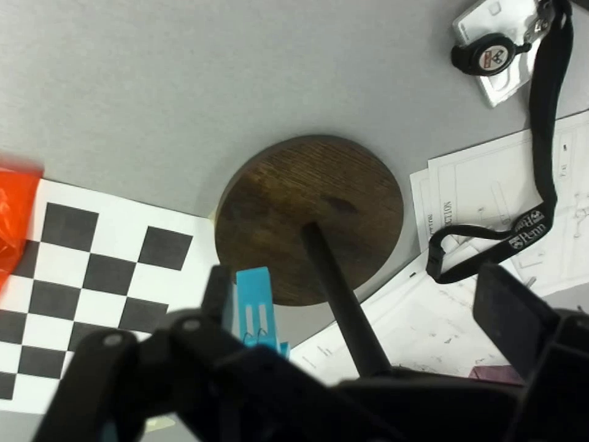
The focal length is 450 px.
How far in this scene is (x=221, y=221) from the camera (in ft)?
1.217

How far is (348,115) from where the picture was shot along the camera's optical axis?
360 millimetres

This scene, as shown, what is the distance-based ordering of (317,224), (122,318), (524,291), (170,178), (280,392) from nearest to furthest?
(280,392) → (524,291) → (170,178) → (317,224) → (122,318)

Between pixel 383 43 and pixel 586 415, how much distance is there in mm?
303

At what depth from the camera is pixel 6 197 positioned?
1.069 ft

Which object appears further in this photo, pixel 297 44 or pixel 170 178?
pixel 170 178

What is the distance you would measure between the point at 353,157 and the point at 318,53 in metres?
0.084

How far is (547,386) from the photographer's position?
90 millimetres

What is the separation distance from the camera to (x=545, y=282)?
1.641 ft

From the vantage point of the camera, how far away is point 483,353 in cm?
54.3

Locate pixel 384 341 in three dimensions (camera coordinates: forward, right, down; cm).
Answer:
(49.9, 9.8, 13.2)

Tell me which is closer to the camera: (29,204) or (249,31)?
(249,31)

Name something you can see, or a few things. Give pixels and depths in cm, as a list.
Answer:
- checkered sheet (110,271): 39.0 cm
- tabletop (102,105): 31.9 cm
- black lanyard (542,141): 39.2 cm
- blue clip (256,300): 28.2 cm

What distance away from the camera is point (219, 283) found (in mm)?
138

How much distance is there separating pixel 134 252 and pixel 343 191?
188 mm

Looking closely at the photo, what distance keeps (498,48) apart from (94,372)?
0.335 metres

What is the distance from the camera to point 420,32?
0.337 m

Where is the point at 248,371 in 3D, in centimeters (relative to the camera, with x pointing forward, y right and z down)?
(9.1, -0.9, 3.0)
